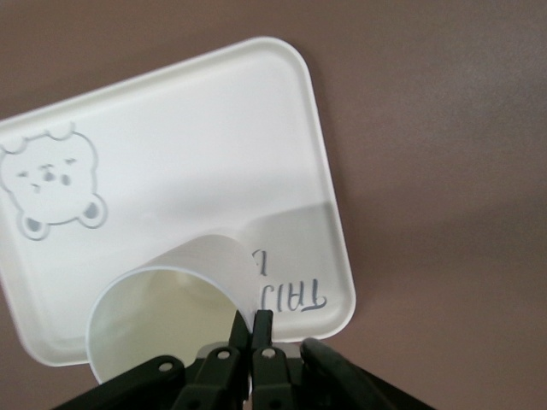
quick q: the surface at (161, 182) farther from cam than the cup at (167, 307)?
[a] Yes
[b] No
Answer:
[a] Yes
The surface at (502, 307) closer than 18 inches to the lens?
[a] Yes
[b] No
Answer:
[a] Yes
what depth is the surface at (113, 203) at
[a] 5.8 inches
[b] 10.8 inches
Answer:
[b] 10.8 inches
